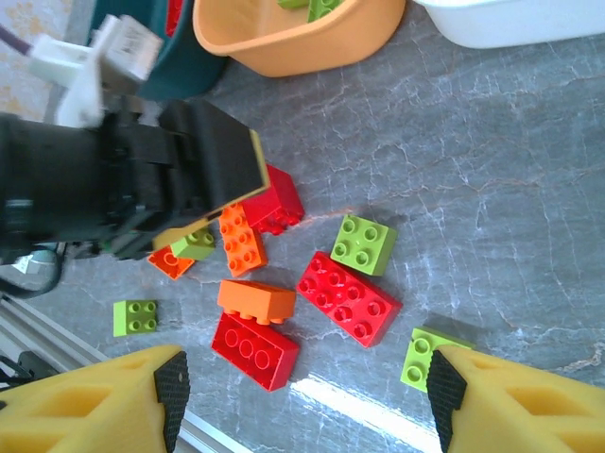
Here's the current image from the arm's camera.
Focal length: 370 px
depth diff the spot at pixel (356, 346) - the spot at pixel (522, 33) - 5 cm
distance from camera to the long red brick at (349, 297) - 23 cm
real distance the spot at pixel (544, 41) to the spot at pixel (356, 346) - 21 cm
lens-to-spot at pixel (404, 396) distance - 22 cm
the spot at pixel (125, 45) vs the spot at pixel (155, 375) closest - the spot at pixel (155, 375)
